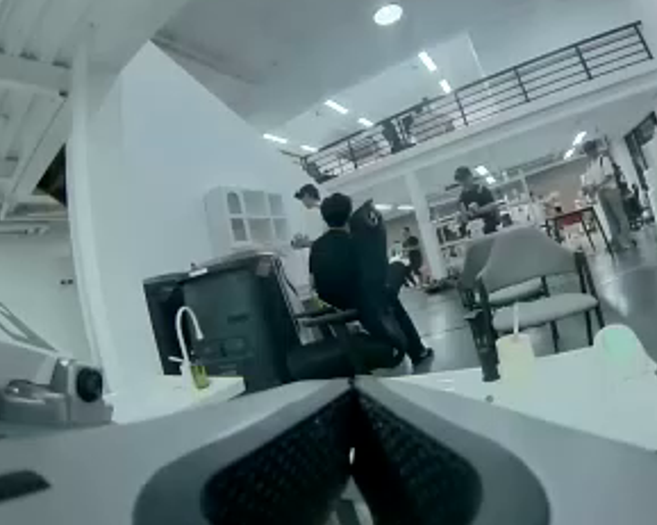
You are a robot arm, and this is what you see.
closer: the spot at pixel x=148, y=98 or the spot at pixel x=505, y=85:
spot at pixel x=148, y=98
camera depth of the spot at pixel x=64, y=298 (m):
4.18
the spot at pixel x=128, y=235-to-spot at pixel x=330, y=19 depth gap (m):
3.25
